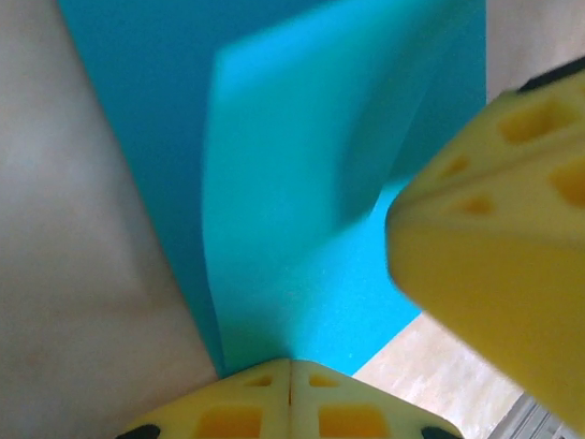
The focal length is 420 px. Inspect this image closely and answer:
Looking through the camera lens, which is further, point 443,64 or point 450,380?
point 450,380

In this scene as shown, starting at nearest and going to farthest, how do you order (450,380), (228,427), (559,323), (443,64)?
(559,323) < (228,427) < (443,64) < (450,380)

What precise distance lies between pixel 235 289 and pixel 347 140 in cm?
3.3

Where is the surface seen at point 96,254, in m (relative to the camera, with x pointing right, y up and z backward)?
(-0.029, -0.005, -0.061)

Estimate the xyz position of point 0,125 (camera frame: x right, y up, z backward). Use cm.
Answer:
(-3.5, 1.1, -5.0)

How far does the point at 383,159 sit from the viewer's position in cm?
9.1

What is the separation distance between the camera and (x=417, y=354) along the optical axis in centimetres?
13.0

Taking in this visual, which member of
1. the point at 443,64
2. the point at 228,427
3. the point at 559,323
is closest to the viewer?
the point at 559,323

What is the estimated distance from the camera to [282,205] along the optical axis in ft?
0.238

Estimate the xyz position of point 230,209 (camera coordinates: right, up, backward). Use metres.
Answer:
(-0.010, 0.001, -0.066)

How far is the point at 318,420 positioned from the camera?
0.067m

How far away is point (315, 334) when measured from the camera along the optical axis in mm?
93

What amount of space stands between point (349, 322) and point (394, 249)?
36 mm

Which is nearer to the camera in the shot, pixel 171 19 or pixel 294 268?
pixel 171 19

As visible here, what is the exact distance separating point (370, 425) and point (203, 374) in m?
0.032

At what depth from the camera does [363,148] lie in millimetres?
83

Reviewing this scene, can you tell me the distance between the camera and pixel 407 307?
11.6 centimetres

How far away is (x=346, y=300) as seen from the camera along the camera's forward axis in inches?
3.79

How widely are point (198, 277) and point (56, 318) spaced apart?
21 millimetres

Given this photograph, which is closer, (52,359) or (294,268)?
(52,359)

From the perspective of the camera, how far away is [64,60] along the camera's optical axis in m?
0.052

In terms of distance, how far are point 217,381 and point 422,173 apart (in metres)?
0.055

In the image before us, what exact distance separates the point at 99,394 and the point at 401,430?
0.048 m
